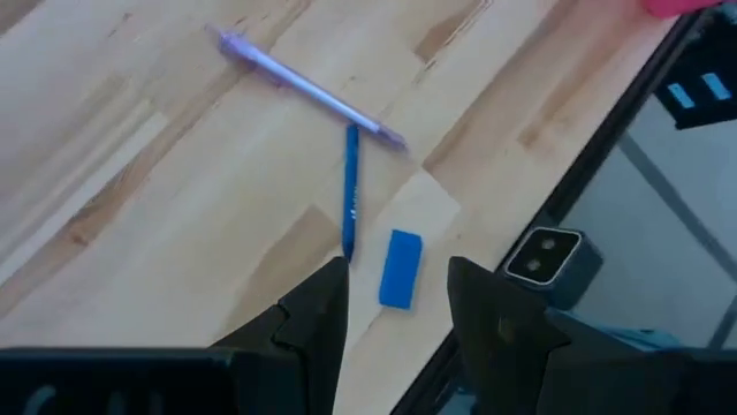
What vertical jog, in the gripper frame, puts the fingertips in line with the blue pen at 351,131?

In the end effector's frame, the vertical correction needed to align with the blue pen at 351,131 is 0.021m up.

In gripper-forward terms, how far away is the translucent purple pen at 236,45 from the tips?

The translucent purple pen at 236,45 lies ahead of the gripper tips, along the gripper axis, by 0.147m.

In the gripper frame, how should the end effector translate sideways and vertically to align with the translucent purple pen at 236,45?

To center the translucent purple pen at 236,45 on the tool axis, the gripper moves 0.092m left and 0.073m up.

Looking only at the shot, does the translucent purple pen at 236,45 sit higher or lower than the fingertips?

In the shot, the translucent purple pen at 236,45 appears higher than the fingertips.

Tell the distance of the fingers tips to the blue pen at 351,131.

The gap between the jaw tips and the blue pen at 351,131 is about 0.154m.

